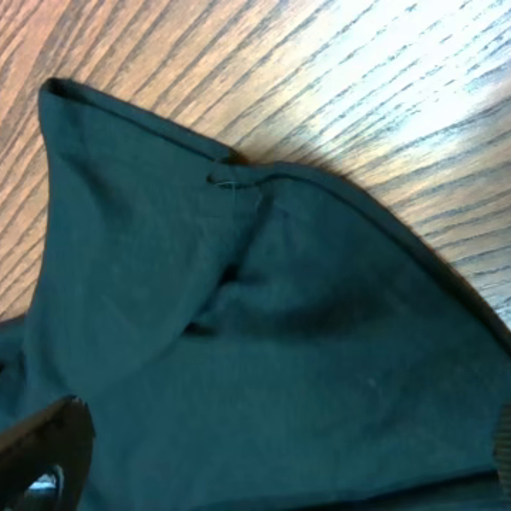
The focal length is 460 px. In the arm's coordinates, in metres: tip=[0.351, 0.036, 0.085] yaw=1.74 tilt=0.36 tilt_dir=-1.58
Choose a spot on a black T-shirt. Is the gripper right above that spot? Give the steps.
Black T-shirt: at (267, 371)
Going straight down, the gripper lands at: (379, 264)
Gap right in the picture ≈ -0.048 m
Gap up in the picture ≈ -0.062 m
Picture right, in the arm's axes = (cos(yaw), sin(yaw)) = (cos(1.74), sin(1.74)) = (-0.168, 0.986)
Picture up, in the arm's axes = (-sin(yaw), cos(yaw)) = (-0.986, -0.168)
Move = gap right × picture right + gap up × picture up = -0.048 × (-0.168, 0.986) + (-0.062) × (-0.986, -0.168) = (0.069, -0.037) m
New position = tip + move = (0.351, 0.036) + (0.069, -0.037) = (0.420, -0.001) m
Distance to move = √(0.069² + (-0.037)²) = 0.078 m
Lined up (within 0.02 m)? 0.078 ≥ 0.02, so no
